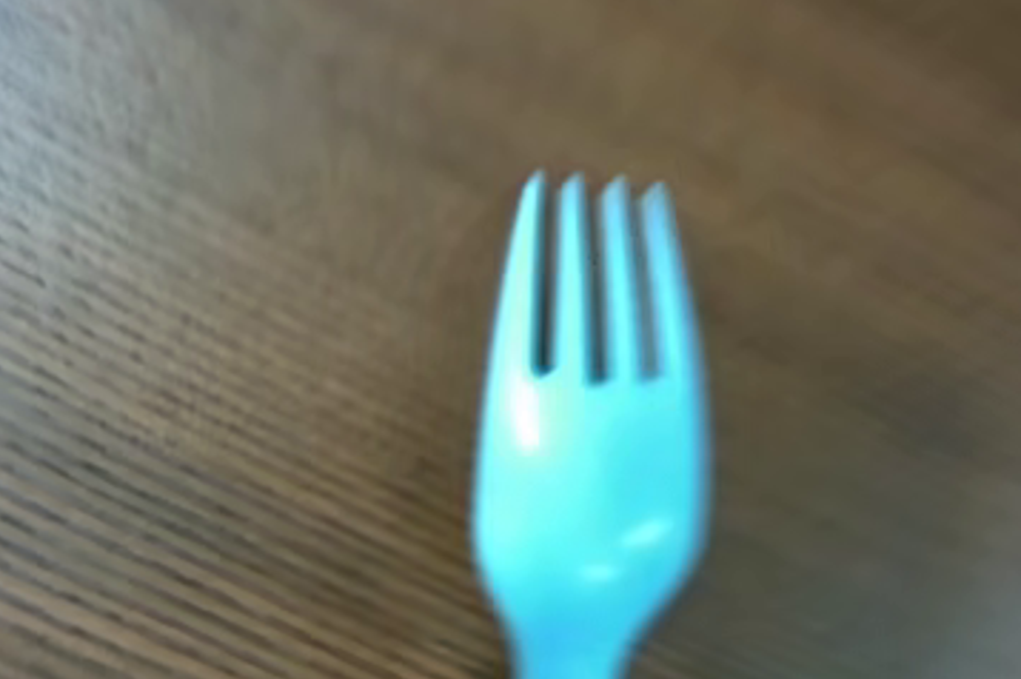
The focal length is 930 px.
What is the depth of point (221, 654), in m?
0.11
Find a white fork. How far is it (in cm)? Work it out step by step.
Pixel: (591, 469)
Opposite edges: (477, 554), (697, 554)
Span in the image = 697 - 477 = 220 px
Actual span ~ 2.7 cm
Depth = focal length * actual span / span in the image = 930 * 2.7 / 220 = 11.4 cm
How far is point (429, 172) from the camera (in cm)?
10.9
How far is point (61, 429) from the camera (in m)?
0.10
